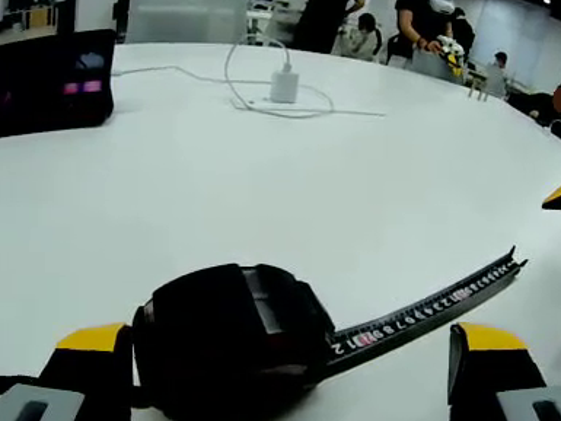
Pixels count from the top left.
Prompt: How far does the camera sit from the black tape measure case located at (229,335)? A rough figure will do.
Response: The depth is 9 cm.

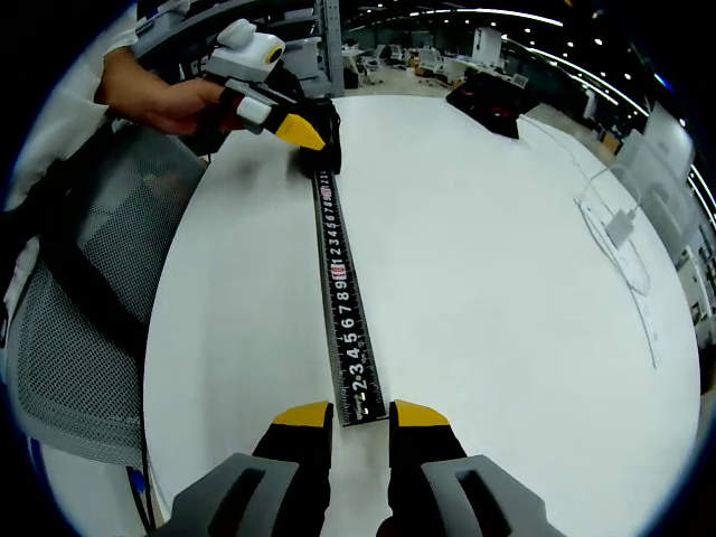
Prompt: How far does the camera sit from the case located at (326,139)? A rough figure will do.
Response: The depth is 22 cm.

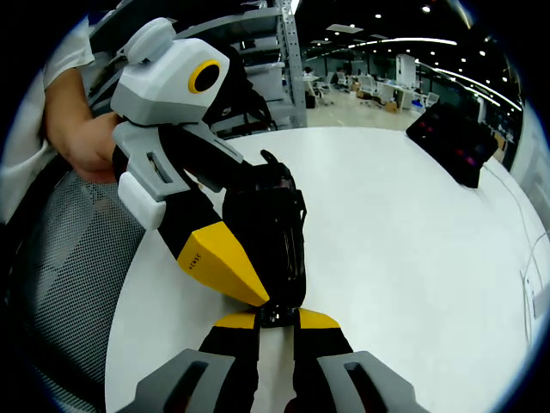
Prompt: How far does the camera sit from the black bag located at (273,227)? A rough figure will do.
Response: The depth is 10 cm.

